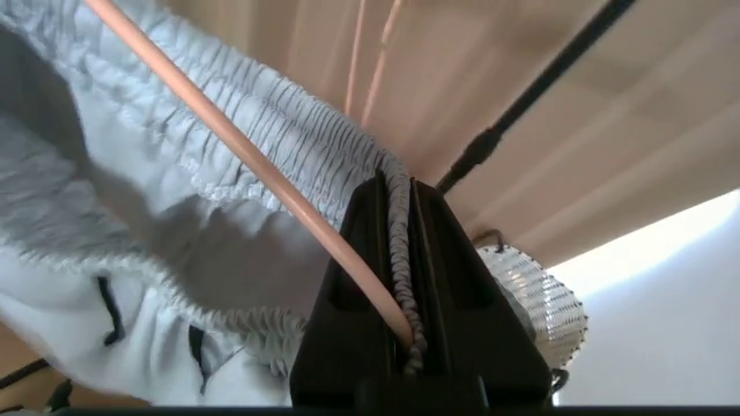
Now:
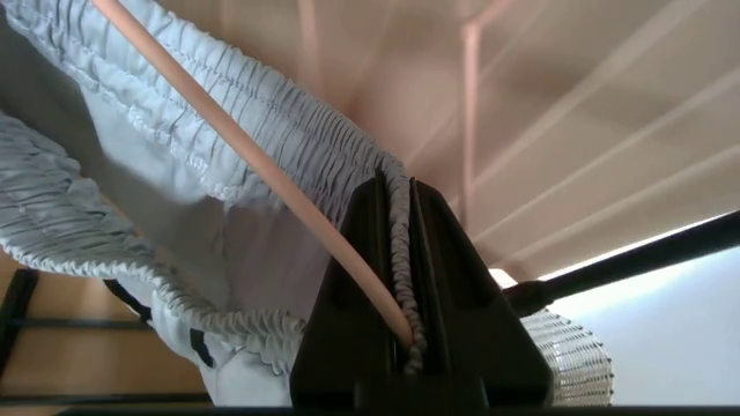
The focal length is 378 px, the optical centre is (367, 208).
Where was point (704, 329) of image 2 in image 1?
[681, 311]
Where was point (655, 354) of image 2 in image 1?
[635, 336]
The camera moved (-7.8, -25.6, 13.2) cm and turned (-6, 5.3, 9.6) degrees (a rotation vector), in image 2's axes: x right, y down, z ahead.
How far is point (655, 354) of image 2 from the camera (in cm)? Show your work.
Same point in image 1: (635, 336)
Lens distortion: small
With the camera's turn undone = (635, 336) rotated by (6, -5.3, -9.6) degrees = (593, 248)
Parallax in y = 248 - 354 = -106 px
Pixels from centre = 248 - 208 = 40 px
Depth = (focal length · move down - pixels from centre · move ahead) / parallax = (378 · (-25.6) - 40 · 13.2) / (-106) = (-9676.8 - 528) / (-106) = -10204.8 / (-106) = 96.3 cm
